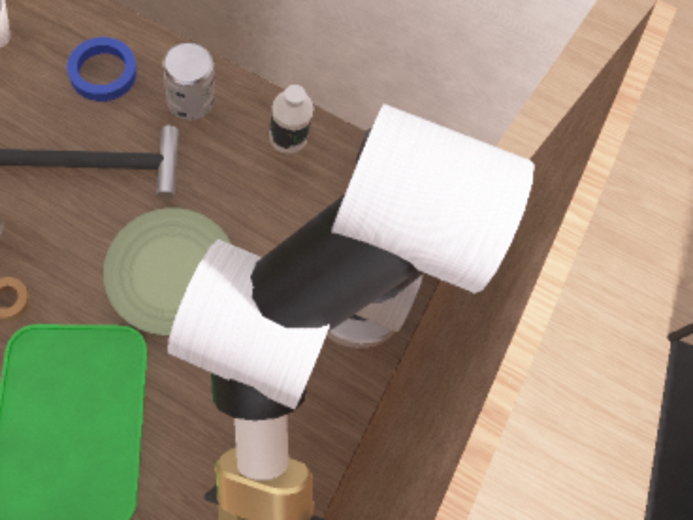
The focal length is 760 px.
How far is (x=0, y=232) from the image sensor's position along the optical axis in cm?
104.7

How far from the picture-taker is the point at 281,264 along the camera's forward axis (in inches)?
23.93

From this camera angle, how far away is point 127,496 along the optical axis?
3.158ft

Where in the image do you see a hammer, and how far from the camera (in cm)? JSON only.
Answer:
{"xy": [89, 159], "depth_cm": 108.2}

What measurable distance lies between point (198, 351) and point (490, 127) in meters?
1.055

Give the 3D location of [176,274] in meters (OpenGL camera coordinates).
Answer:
(-0.242, -0.020, -1.066)

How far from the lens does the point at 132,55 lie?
3.782 feet

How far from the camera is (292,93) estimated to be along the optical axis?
3.461ft

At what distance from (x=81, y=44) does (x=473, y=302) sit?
72.7cm

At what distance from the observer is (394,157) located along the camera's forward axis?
53.6cm

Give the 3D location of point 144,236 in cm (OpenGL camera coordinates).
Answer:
(-29.1, 3.3, -107.1)

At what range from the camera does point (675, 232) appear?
203.5cm

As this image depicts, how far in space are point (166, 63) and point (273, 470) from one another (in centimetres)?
62.8

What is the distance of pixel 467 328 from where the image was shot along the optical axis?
2.781 feet
